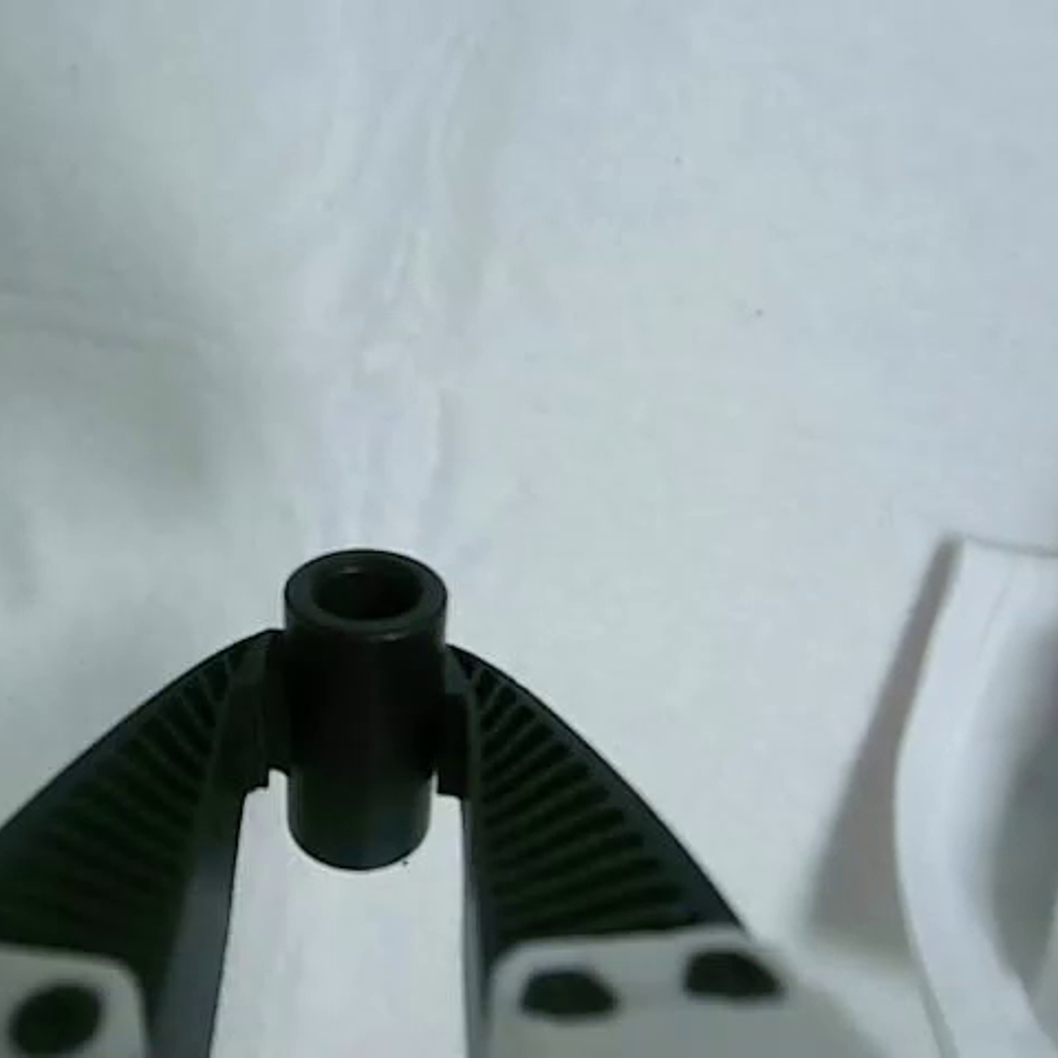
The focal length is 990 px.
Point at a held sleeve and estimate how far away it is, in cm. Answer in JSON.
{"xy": [369, 640], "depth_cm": 11.8}
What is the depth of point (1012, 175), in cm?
16.9
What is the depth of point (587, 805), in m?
0.099
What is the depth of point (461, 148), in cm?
16.2
